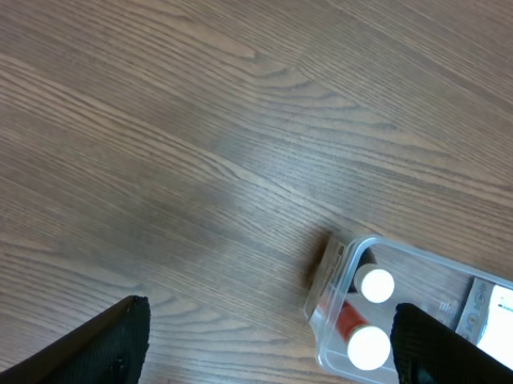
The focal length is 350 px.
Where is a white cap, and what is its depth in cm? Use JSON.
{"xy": [376, 288], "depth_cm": 29.6}
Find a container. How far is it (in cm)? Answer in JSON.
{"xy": [440, 284], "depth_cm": 43.5}
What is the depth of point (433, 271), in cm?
43.2
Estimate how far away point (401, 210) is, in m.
0.42
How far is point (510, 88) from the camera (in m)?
0.44
